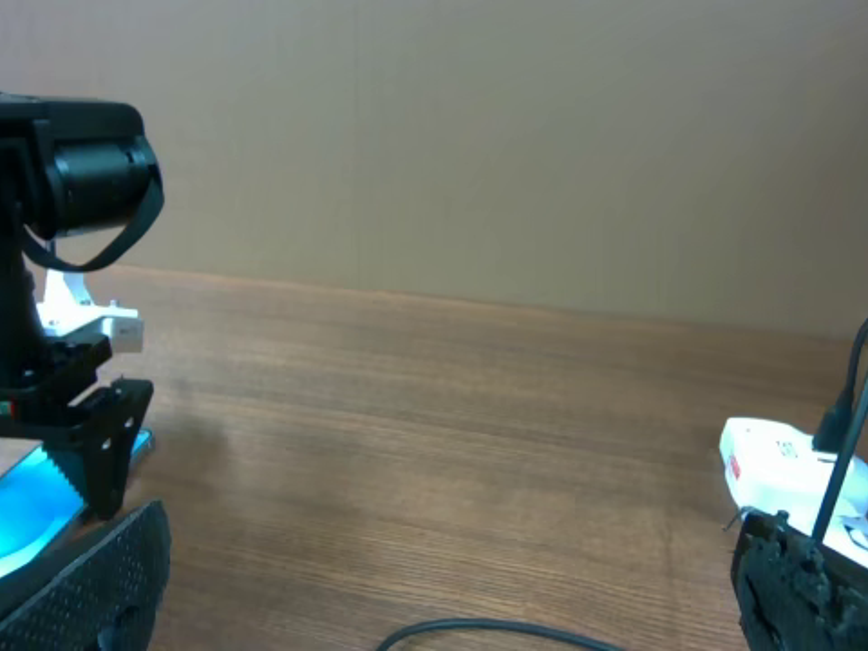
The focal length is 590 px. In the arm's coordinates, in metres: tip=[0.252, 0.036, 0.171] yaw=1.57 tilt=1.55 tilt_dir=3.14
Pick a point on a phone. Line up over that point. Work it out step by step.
Phone: pixel (28, 509)
Going straight down, the gripper lands: below the picture
Offset right in the picture ≈ -0.235 m
Offset up in the picture ≈ 0.180 m
Picture right, in the arm's axes = (cos(yaw), sin(yaw)) = (cos(1.57), sin(1.57)) = (0.001, 1.000)
Picture up, in the arm's axes = (-sin(yaw), cos(yaw)) = (-1.000, 0.001)
Move = offset right × picture right + offset up × picture up = -0.235 × (0.001, 1.000) + 0.180 × (-1.000, 0.001) = (-0.180, -0.235) m
New position = tip + move = (0.252, 0.036) + (-0.180, -0.235) = (0.072, -0.199) m
Length of the move = √((-0.180)² + (-0.235)²) = 0.296 m
Lined up to begin with (within 0.02 m)? 0.296 ≥ 0.02, so no
